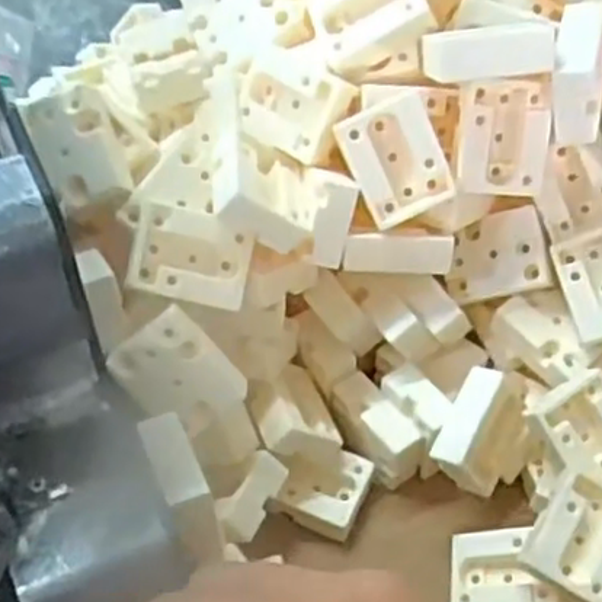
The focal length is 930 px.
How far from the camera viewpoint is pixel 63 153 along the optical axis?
0.29 meters

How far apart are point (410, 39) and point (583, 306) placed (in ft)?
0.34

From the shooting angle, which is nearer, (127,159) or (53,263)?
(53,263)

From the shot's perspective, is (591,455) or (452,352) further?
(452,352)

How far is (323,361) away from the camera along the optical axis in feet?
1.07

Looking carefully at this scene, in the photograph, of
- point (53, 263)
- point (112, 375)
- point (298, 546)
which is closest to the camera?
point (53, 263)

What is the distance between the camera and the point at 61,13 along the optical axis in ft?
1.45

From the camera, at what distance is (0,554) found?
8.80 inches

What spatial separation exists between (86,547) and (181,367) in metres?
0.07

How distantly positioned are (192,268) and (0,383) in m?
0.07

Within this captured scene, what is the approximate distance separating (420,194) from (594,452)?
103 millimetres

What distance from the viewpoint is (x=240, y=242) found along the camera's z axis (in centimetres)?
29.0

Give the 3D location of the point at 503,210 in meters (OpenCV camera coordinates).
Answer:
(0.069, -0.031, 0.316)

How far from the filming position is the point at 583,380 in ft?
0.98

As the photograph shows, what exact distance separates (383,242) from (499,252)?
0.156 feet

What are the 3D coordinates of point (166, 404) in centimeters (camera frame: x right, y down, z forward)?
(-4.1, 3.2, 28.2)

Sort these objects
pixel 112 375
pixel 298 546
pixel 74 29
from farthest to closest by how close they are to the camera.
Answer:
pixel 74 29 > pixel 298 546 > pixel 112 375

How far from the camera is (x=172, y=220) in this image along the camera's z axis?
0.28 m

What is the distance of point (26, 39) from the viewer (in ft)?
1.41

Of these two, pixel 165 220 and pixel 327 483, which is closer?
pixel 165 220

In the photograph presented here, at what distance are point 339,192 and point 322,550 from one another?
12.1 centimetres

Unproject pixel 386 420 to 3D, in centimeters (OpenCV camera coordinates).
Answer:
(2.9, 4.1, 31.6)

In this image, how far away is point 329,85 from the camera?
292mm
